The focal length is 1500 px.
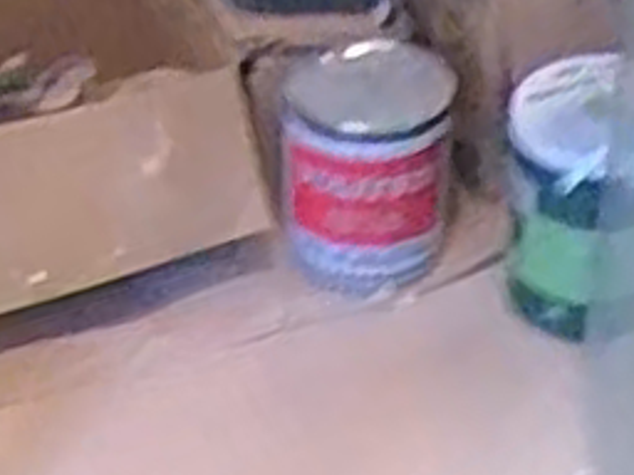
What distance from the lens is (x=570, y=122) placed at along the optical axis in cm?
138.1

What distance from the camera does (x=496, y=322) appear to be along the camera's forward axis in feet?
4.832

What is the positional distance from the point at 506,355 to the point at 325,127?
27.7cm

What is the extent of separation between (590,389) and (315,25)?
1.484ft

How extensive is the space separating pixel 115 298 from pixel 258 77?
0.258 meters

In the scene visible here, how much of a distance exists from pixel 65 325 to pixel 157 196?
15.5cm

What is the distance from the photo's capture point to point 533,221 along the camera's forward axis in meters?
1.384

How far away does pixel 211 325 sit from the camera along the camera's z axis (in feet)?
4.844

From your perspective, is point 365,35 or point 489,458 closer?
point 489,458

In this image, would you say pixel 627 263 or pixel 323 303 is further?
pixel 323 303

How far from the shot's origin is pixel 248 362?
145.0cm

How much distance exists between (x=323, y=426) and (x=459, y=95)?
33.5 cm

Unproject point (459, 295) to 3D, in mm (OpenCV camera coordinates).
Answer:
(140, 58, 1496)

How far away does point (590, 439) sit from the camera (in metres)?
1.327

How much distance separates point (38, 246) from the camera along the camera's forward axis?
4.675 feet

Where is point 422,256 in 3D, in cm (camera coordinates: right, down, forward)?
(10.3, 1.9, 149.1)

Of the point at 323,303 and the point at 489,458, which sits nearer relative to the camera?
the point at 489,458

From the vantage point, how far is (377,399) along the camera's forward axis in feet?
4.691

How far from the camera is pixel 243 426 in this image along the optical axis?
139.3 centimetres

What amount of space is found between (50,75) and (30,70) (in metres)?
0.026

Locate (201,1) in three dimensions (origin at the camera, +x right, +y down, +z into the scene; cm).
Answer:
(-12.5, -25.4, 162.3)
